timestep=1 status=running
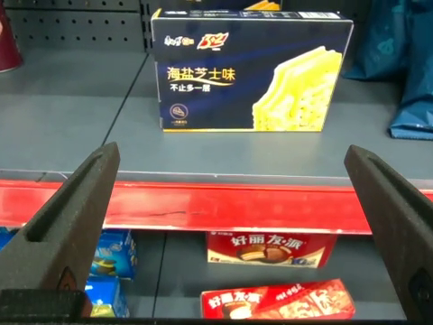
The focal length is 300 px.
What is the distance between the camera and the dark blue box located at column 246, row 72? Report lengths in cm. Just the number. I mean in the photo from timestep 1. 25.1
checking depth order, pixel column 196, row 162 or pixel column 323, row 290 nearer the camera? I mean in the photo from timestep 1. pixel column 196, row 162
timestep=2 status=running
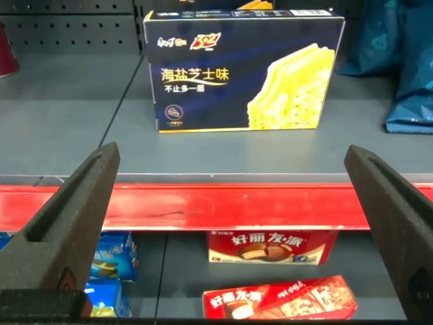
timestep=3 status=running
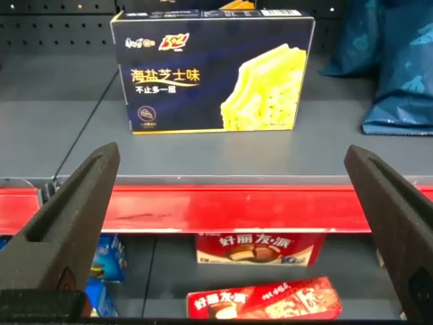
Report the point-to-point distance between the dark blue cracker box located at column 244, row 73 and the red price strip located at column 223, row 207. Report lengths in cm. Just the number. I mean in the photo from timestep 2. 11.5
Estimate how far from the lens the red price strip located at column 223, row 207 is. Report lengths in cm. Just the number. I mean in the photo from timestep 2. 24.3
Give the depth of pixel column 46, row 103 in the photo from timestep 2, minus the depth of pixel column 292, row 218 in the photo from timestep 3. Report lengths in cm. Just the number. 9.5
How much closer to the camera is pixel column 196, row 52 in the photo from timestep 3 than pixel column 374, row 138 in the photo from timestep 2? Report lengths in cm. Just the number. 4.0
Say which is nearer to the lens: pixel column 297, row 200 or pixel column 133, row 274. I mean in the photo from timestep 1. pixel column 297, row 200
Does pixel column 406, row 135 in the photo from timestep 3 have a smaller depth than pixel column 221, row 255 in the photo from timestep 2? Yes.
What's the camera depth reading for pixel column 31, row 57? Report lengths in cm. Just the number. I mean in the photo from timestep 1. 42.4
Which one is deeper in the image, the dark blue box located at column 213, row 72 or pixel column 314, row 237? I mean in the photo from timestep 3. pixel column 314, row 237
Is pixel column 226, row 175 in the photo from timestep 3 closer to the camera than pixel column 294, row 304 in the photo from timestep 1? Yes.
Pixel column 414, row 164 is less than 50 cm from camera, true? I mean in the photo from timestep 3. Yes.
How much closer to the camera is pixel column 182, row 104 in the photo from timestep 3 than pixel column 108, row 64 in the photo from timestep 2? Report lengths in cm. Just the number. 15.5
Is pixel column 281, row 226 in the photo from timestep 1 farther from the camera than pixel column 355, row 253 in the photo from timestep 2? No.
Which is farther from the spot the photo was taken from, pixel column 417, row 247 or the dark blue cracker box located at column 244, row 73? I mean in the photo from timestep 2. dark blue cracker box located at column 244, row 73
